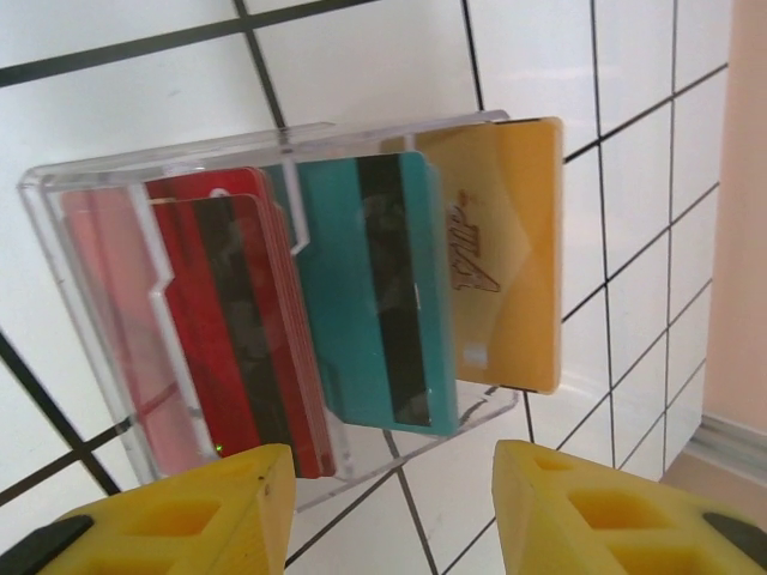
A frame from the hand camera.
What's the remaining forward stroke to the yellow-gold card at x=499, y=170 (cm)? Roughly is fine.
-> 7 cm.
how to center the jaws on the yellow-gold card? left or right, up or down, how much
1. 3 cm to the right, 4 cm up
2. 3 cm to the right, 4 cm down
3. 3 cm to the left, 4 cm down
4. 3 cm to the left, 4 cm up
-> 1
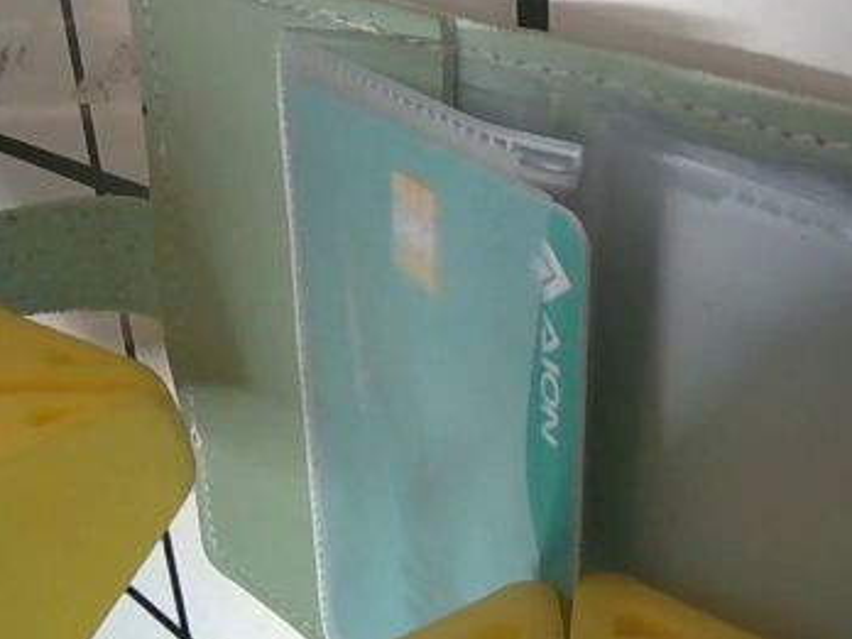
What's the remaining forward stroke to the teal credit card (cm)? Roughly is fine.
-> 2 cm.
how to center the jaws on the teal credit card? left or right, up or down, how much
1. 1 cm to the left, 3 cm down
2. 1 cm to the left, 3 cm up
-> 2
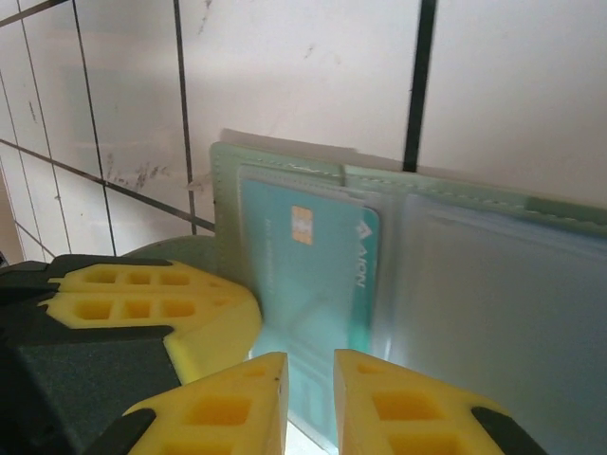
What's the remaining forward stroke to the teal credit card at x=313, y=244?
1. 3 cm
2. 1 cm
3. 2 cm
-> 1
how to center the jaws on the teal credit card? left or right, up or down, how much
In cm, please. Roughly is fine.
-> 0 cm to the right, 2 cm up.
